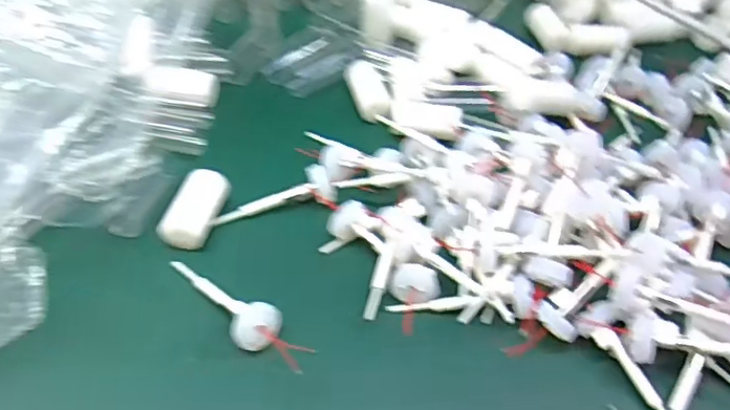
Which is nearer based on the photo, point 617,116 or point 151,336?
point 151,336

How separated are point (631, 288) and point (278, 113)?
23.6 centimetres

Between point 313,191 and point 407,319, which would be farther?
point 313,191

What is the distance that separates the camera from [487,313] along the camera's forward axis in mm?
297

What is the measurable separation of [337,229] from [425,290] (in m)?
0.057

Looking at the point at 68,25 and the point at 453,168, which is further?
the point at 453,168

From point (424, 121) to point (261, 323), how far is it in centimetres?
16.4

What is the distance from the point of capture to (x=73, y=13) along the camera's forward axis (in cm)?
29.2

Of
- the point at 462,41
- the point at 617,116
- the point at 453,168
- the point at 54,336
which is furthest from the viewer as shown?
the point at 462,41

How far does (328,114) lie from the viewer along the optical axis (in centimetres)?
40.3

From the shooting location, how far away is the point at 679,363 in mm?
270

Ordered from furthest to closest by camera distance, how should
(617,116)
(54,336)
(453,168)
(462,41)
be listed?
(462,41)
(617,116)
(453,168)
(54,336)

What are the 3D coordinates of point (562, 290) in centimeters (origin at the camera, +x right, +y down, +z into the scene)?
(9.1, 4.0, 28.7)

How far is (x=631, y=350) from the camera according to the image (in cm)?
27.3

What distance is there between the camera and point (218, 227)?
0.330m

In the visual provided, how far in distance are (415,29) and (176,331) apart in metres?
0.274

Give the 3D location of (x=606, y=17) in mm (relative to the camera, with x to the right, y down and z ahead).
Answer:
(185, -143, 478)

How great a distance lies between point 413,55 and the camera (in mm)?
430

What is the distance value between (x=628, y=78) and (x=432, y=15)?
147 millimetres

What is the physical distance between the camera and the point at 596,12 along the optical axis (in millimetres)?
484

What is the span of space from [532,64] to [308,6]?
0.572 ft

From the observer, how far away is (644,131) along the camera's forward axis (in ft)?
1.292

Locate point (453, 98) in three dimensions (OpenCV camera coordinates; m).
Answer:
(0.056, -0.068, 0.398)
